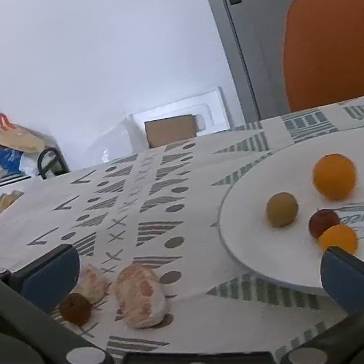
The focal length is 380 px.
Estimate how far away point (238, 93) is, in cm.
175.5
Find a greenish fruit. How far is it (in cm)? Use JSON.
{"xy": [283, 208], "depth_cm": 29.1}
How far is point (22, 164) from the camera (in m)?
1.78
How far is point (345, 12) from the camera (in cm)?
72.1
